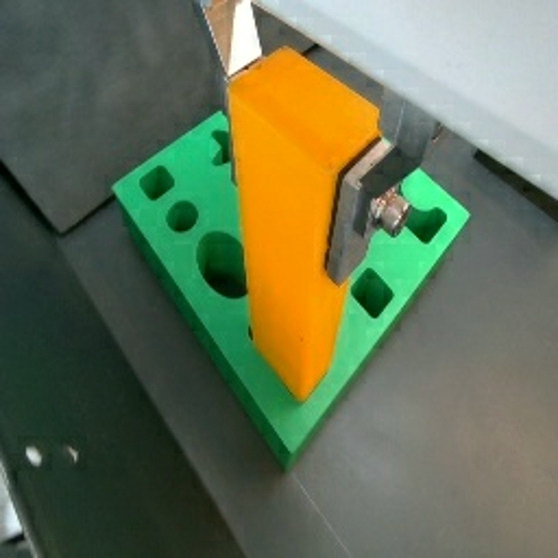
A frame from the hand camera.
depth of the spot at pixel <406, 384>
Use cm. It's 28.8 cm away.
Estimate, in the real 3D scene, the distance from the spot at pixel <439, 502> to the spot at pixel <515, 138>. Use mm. Straight line: 250 mm.
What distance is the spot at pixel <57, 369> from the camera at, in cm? I'd estimate 18.8 cm.
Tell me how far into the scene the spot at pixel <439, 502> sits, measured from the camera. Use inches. 9.9 in.
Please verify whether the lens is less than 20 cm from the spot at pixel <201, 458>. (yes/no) No
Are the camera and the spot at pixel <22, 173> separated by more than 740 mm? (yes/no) No
